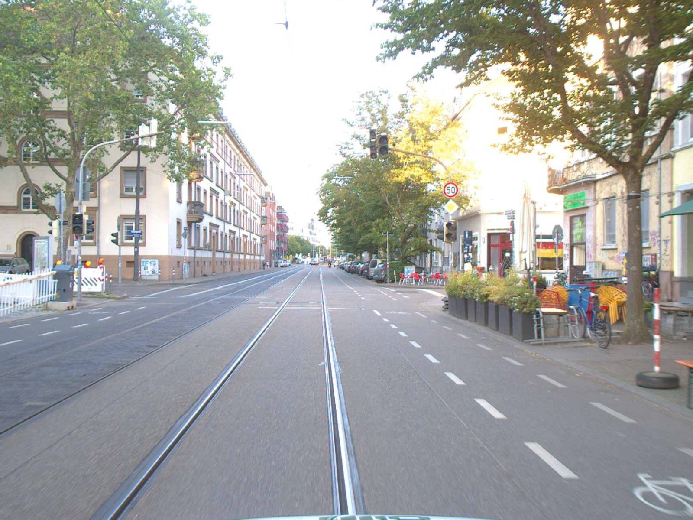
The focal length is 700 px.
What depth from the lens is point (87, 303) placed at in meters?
23.4

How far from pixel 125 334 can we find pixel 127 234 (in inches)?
1463

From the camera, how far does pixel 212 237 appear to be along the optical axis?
6750 centimetres

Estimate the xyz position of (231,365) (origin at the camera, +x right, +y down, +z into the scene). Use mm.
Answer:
(-1543, 1350, 9350)

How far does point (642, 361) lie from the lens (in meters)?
10.3

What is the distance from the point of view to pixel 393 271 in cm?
4974

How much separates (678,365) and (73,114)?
39.7m

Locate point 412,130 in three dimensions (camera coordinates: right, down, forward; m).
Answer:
(4.79, -8.91, 50.67)

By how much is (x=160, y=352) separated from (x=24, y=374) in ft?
7.55

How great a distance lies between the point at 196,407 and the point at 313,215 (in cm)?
6303

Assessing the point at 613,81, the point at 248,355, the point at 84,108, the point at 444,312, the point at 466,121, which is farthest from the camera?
the point at 466,121

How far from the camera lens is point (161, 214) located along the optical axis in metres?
48.3

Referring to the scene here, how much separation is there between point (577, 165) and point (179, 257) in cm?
3087

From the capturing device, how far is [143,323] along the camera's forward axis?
50.5 feet

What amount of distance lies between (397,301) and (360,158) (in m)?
25.3

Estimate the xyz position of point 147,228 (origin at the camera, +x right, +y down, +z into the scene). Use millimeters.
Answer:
(-13761, -2087, 48242)

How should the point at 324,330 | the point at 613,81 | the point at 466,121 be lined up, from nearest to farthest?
1. the point at 324,330
2. the point at 613,81
3. the point at 466,121

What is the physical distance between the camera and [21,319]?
1704 cm

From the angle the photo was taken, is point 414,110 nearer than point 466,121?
Yes

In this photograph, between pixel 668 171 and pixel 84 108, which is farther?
pixel 84 108

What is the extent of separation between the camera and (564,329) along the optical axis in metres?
14.3

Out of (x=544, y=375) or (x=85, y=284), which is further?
(x=85, y=284)

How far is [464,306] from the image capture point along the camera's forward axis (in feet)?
67.0
